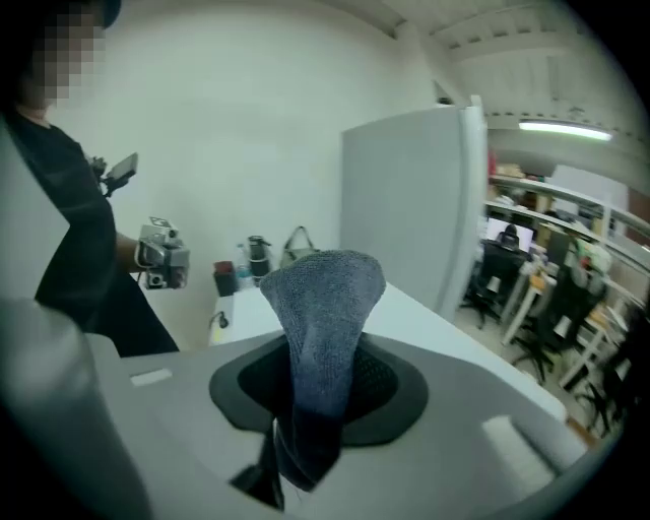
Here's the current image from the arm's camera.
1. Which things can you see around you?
I can see a cloth, a white table, a bag, a bottle, a grey partition, office chairs, shelves and a person in dark clothes.
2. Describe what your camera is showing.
A dark blue-grey cloth stands up in front of the camera over a white table, with a person in dark clothes on the left and a cluttered work area with chairs and shelves behind a partition on the right.
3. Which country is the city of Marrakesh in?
Marrakesh is in Morocco.
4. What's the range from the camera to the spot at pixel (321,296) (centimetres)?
From the lens, the spot at pixel (321,296) is about 7.1 cm away.
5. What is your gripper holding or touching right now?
My gripper appears to be holding a dark blue-grey cloth.
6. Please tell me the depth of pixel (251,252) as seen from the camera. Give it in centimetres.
In this image, the depth of pixel (251,252) is roughly 65.8 cm.
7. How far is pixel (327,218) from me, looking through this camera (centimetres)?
The camera is separated from pixel (327,218) by 81.3 cm.
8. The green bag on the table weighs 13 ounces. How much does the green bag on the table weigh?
The green bag weighs 13 ounces.
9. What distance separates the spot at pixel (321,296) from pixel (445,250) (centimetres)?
The distance of the spot at pixel (321,296) from pixel (445,250) is about 47.5 cm.
